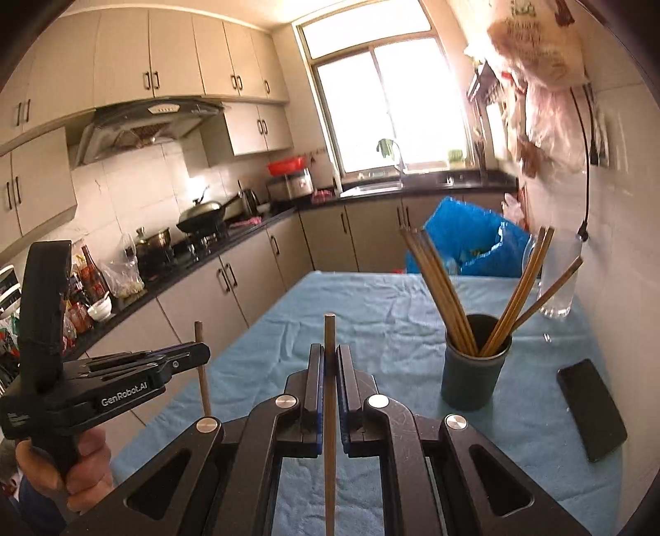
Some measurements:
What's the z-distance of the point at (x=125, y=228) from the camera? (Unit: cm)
112.0cm
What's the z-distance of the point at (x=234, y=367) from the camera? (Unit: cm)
43.7cm
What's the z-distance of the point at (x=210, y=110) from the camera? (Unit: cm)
108.2cm
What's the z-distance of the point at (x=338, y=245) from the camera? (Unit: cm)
174.2cm
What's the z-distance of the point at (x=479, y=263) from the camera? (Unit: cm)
54.9cm
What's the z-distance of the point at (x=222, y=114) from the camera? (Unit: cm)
134.2cm
